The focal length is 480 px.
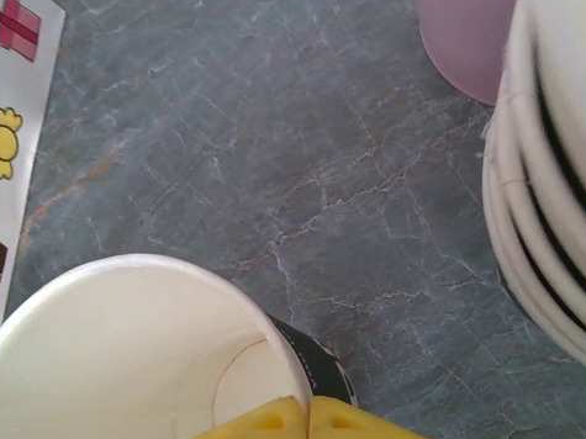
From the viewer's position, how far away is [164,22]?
28.9 centimetres

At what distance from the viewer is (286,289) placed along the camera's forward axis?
0.229 m

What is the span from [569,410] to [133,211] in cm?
22.8

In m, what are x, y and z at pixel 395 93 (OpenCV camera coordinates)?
(0.050, -0.061, 0.234)

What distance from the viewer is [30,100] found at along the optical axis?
29.1 cm

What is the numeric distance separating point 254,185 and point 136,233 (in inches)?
2.81

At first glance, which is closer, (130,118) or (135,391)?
(135,391)

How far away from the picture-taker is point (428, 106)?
0.228m

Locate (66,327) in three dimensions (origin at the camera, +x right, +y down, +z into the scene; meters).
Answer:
(-0.057, 0.027, 0.121)

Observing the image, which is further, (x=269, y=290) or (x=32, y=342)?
(x=269, y=290)

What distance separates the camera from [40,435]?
12.4 cm

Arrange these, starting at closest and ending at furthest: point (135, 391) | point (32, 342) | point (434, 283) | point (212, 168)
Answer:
point (32, 342) < point (135, 391) < point (434, 283) < point (212, 168)

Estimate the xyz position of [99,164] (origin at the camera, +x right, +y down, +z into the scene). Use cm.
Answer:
(-11.1, -3.1, 28.1)

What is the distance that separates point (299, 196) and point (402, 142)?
0.056 metres

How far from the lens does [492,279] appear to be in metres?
0.202

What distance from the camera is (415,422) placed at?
7.81 inches

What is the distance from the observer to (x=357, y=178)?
0.231m

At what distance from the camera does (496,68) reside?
0.193 meters

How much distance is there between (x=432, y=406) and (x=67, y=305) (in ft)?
0.496

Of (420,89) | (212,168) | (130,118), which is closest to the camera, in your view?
(420,89)

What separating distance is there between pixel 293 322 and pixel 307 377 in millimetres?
124

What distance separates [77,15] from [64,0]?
1.7 centimetres

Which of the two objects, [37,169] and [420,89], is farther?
[37,169]
